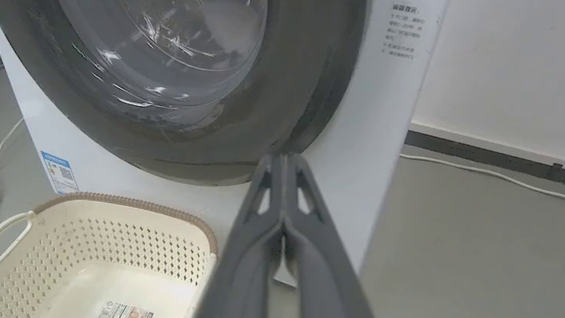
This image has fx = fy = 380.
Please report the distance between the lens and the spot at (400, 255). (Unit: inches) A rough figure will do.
The depth of the spot at (400, 255) is 29 in.
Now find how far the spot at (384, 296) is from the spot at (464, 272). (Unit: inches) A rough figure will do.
In the real scene, the spot at (464, 272) and the spot at (384, 296) are separated by 7 in, point to point.
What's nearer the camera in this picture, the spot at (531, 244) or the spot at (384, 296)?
Of the spot at (384, 296) and the spot at (531, 244), the one nearer the lens is the spot at (384, 296).
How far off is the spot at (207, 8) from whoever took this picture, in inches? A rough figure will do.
The distance between the lens and the spot at (207, 8) is 17 in.
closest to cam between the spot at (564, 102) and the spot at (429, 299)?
Between the spot at (429, 299) and the spot at (564, 102), the nearer to the camera turns out to be the spot at (429, 299).
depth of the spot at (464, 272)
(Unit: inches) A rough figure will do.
The image puts the spot at (464, 272) at a depth of 28 in.
